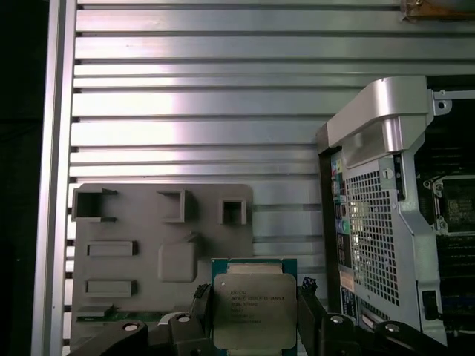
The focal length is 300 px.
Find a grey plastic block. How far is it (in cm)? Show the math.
Pixel: (98, 248)
Opposite edges: (87, 249), (135, 249)
Size in pixels = 135 - 87 = 48 px
Actual size: about 5.8 cm
Depth = focal length * actual size / size in pixels = 300 * 5.8 / 48 = 36.2 cm
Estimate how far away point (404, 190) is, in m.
0.228
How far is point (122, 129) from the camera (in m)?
0.384
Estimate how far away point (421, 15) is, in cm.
40.2
